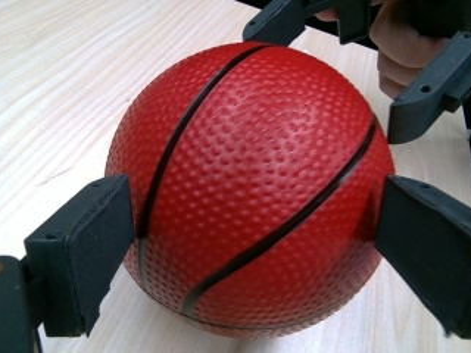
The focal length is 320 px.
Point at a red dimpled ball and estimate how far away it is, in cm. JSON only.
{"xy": [250, 152], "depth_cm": 8.5}
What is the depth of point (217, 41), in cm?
34.9
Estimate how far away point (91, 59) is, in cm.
29.4
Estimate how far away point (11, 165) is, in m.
0.21
